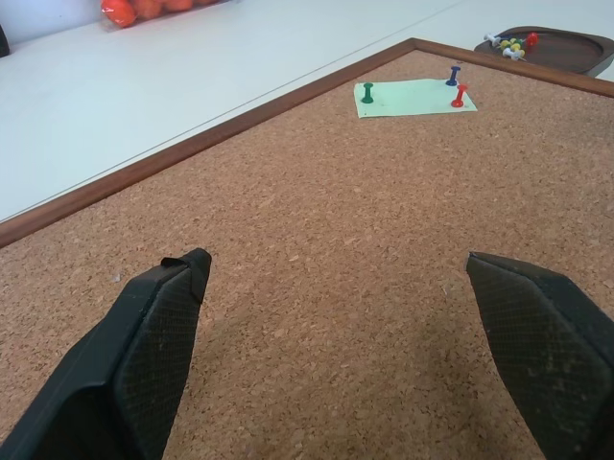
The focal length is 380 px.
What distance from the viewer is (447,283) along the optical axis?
5.74 inches

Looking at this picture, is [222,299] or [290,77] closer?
[222,299]

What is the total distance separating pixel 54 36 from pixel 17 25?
4.3 centimetres

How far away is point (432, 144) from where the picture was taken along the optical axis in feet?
0.70

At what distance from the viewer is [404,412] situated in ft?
0.38

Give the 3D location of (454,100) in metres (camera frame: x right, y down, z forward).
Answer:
(0.097, -0.088, 0.249)

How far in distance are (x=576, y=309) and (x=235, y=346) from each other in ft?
0.34

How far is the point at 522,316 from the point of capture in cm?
7.8

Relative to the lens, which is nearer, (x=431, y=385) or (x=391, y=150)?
(x=431, y=385)

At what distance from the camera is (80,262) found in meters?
0.17

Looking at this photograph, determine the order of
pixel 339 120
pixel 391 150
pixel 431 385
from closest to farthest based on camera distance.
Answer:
pixel 431 385
pixel 391 150
pixel 339 120

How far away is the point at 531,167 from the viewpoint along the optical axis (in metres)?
0.19

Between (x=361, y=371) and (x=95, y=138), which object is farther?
(x=95, y=138)

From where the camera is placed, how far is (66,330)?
0.15 metres

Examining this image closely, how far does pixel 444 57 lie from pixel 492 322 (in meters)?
0.28

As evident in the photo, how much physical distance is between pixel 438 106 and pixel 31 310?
0.25m

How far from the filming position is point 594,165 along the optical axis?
0.19m

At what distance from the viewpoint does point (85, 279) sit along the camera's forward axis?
6.47 inches

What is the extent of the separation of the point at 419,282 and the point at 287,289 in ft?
0.17

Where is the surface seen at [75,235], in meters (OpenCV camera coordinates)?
(-0.115, 0.001, 0.185)

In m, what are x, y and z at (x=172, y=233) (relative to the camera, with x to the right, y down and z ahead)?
(-0.064, 0.000, 0.180)

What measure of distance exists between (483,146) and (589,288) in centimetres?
9.8

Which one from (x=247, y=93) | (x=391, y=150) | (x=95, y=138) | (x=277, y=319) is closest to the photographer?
(x=277, y=319)
